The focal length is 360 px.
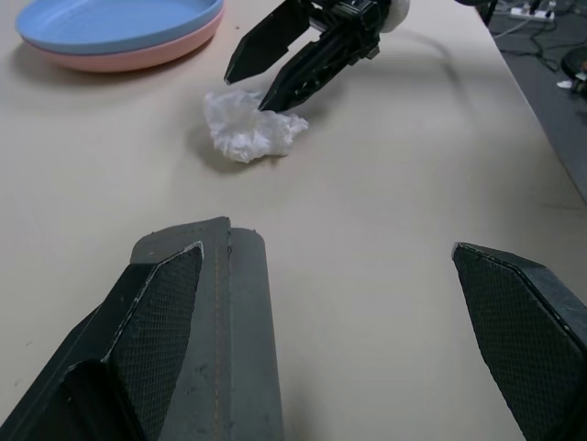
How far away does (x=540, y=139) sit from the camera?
0.805 feet

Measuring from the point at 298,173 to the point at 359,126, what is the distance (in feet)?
0.21

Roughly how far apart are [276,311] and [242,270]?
27 millimetres

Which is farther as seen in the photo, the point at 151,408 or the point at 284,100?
the point at 284,100

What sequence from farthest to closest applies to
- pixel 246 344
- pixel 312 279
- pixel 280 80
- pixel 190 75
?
pixel 190 75, pixel 280 80, pixel 312 279, pixel 246 344

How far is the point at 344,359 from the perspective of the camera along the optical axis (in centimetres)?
15.5

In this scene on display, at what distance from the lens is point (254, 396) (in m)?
0.13

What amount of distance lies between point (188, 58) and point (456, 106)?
0.24 metres

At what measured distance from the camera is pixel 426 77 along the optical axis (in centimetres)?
30.0

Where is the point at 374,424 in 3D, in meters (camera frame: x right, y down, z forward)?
(0.031, 0.078, 0.139)

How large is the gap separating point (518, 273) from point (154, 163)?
0.23 metres

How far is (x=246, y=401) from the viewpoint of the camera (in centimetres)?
12.3

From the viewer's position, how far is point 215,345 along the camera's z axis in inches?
5.23

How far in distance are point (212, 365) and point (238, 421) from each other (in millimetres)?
21

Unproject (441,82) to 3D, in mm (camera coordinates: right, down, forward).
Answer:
(120, -115, 294)

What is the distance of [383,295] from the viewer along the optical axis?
173mm

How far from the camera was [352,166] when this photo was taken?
23.2cm

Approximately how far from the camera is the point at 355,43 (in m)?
0.24

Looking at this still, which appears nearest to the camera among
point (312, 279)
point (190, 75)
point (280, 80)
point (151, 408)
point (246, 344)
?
point (151, 408)

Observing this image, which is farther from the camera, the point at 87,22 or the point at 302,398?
the point at 87,22

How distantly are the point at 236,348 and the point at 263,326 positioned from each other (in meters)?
0.02

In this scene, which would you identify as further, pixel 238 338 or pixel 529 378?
pixel 238 338

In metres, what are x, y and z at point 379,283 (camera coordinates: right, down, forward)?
(0.041, 0.030, 0.177)
